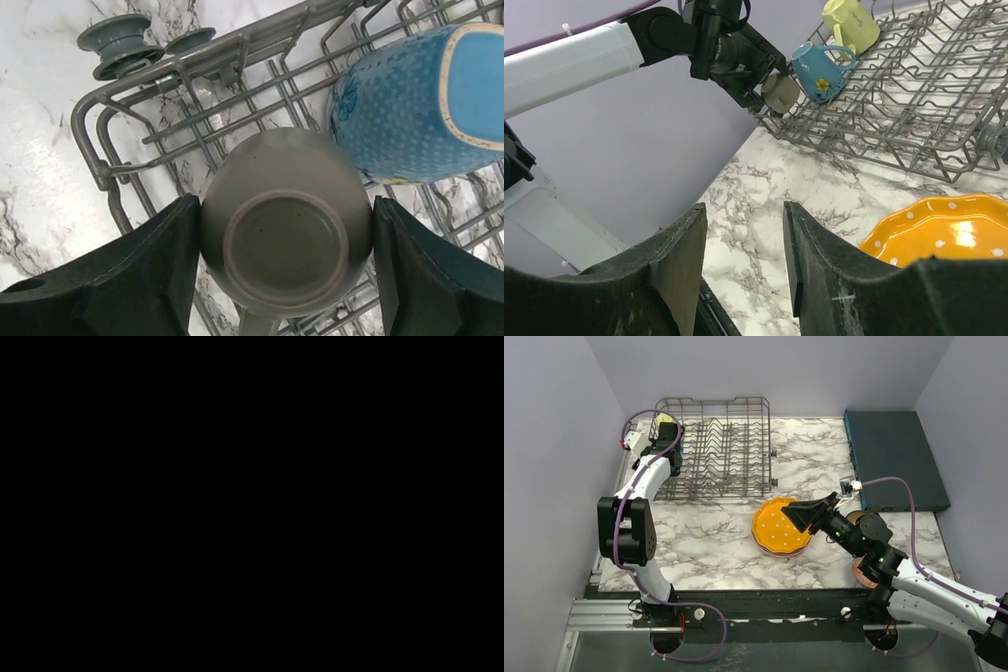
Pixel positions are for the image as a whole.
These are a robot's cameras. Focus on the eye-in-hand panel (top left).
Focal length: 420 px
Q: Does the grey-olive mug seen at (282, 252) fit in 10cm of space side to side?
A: yes
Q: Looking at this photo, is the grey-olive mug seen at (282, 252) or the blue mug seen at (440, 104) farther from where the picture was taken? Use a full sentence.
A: From the camera's viewpoint, the farther of the grey-olive mug seen at (282, 252) and the blue mug seen at (440, 104) is the blue mug.
